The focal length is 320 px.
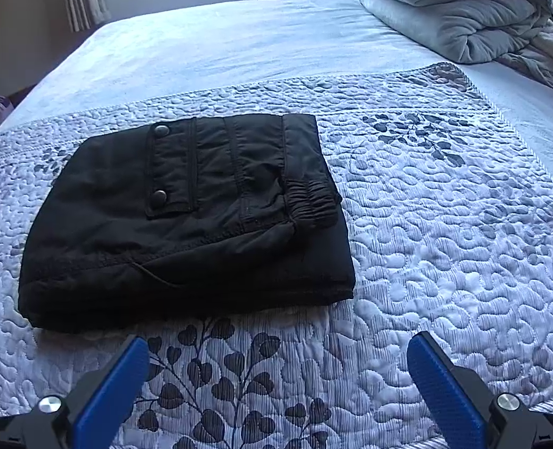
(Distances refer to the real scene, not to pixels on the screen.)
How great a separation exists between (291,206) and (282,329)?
4.28 inches

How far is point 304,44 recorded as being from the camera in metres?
0.783

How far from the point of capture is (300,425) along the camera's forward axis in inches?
8.81

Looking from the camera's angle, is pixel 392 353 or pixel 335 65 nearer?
pixel 392 353

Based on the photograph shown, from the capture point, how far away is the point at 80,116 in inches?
24.52

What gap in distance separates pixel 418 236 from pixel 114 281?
0.300 m

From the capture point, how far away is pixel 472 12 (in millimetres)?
625

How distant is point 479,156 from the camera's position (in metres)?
0.416

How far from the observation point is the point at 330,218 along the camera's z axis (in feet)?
0.848

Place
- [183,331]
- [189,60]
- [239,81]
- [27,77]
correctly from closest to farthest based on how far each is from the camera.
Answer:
[183,331] < [239,81] < [189,60] < [27,77]

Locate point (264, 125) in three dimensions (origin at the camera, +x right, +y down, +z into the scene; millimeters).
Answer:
(-13, -104, 328)

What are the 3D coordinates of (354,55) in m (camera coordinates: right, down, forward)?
(0.194, -0.427, 0.716)

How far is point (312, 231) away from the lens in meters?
0.258

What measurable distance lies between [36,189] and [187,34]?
0.762 m

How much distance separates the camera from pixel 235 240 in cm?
24.8

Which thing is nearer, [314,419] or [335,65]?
[314,419]

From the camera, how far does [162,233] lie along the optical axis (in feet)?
0.884

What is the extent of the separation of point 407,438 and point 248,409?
13.8cm

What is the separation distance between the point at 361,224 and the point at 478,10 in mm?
818

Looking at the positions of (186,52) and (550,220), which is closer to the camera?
(550,220)

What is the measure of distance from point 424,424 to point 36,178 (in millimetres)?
670

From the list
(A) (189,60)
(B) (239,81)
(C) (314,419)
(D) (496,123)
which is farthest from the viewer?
(A) (189,60)

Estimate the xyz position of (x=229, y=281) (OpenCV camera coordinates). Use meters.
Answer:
(-0.037, 0.045, 0.251)
